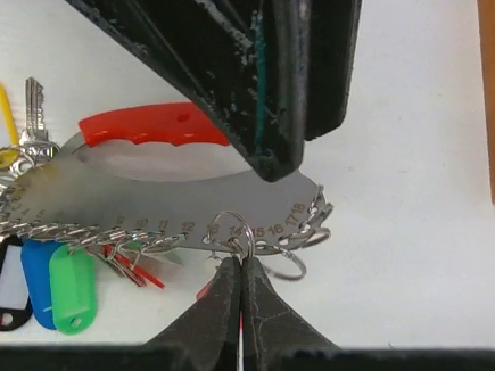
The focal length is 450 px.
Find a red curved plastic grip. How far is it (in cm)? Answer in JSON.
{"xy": [178, 123], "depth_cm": 23.7}
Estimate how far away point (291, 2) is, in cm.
8.3
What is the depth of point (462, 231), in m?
0.329
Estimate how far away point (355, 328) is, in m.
0.286
